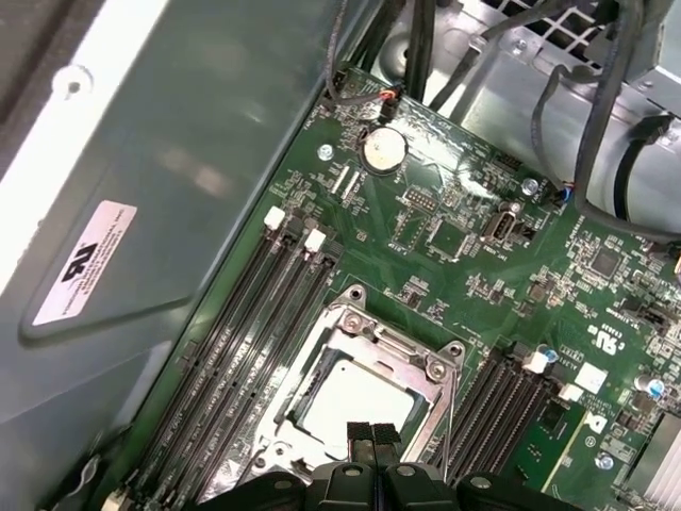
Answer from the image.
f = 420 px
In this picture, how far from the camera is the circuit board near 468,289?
20.5 centimetres
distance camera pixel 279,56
13.6 centimetres
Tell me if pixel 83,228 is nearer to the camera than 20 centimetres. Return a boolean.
true
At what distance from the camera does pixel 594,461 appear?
20.7 centimetres
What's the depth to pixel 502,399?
20.1 centimetres
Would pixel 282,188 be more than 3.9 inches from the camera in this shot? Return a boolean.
true
